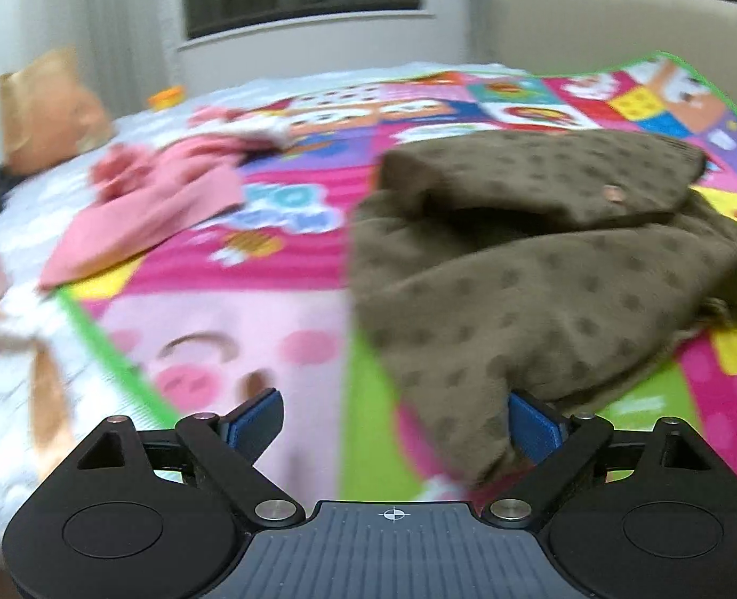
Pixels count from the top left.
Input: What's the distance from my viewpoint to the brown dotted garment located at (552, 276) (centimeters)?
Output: approximately 18.5 cm
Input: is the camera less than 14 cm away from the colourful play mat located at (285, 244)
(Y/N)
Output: N
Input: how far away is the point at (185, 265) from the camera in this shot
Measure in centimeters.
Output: approximately 28.8 cm
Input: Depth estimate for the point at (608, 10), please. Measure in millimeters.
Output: approximately 665 mm
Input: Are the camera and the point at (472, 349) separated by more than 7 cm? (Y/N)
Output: Y
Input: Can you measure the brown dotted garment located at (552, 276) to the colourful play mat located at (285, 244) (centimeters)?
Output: approximately 19.8 cm
